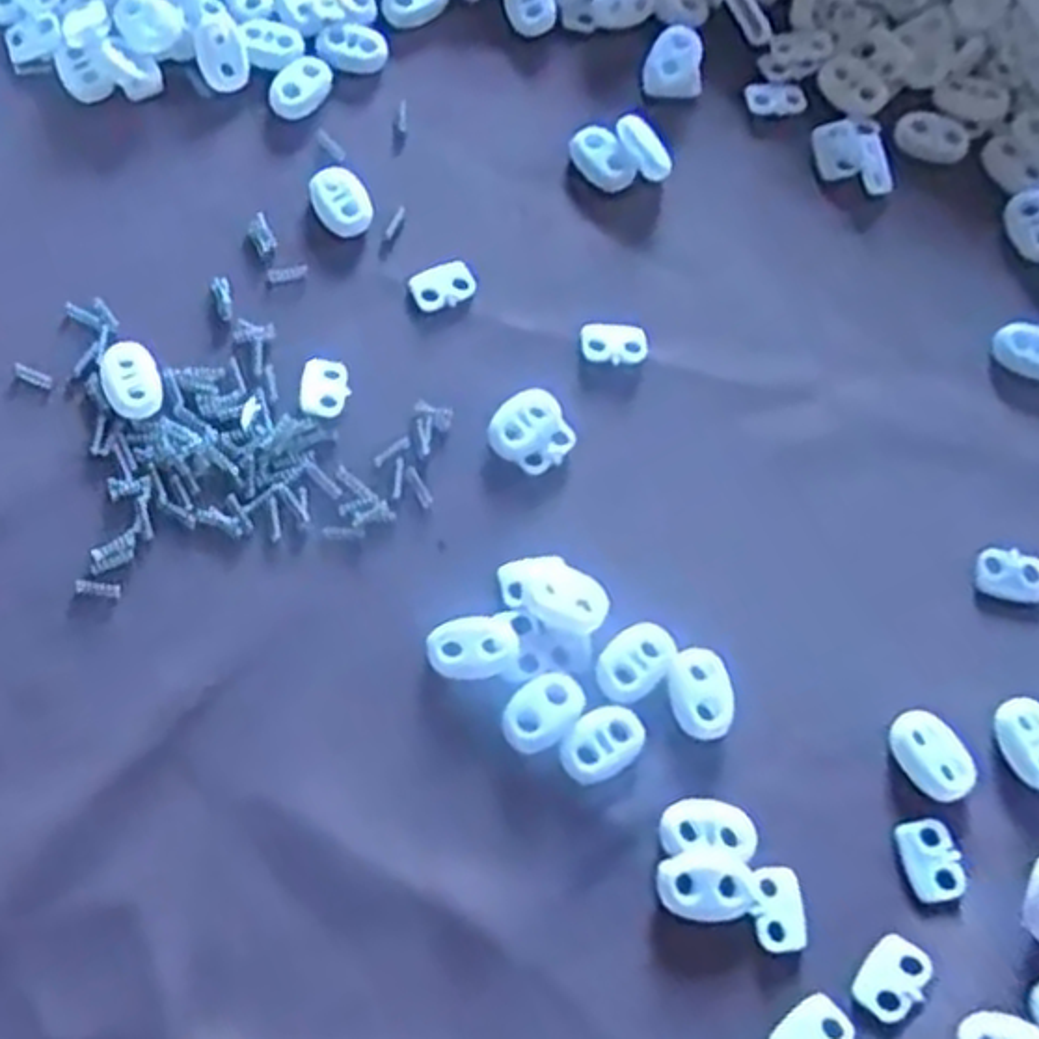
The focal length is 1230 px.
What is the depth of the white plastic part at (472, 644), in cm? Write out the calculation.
Edge pixels: (425, 648), (520, 648)
Real size ≈ 2.4 cm
Size in the image = 520 − 425 = 95 px
Distance = focal length × real size / size in the image = 1230 × 2.4 / 95 = 31.1 cm
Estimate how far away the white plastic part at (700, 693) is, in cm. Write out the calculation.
Edge pixels: (700, 647), (701, 741)
Real size ≈ 2.4 cm
Size in the image = √((701 − 700)² + (741 − 647)²) = 94 px
Distance = focal length × real size / size in the image = 1230 × 2.4 / 94 = 31.4 cm
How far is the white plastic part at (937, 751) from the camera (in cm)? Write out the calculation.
Edge pixels: (897, 716), (966, 797)
Real size ≈ 2.6 cm
Size in the image = √((966 − 897)² + (797 − 716)²) = 106 px
Distance = focal length × real size / size in the image = 1230 × 2.6 / 106 = 30.2 cm
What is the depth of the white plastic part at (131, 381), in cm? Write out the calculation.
Edge pixels: (131, 340), (131, 422)
Real size ≈ 2.2 cm
Size in the image = 422 − 340 = 82 px
Distance = focal length × real size / size in the image = 1230 × 2.2 / 82 = 33.0 cm
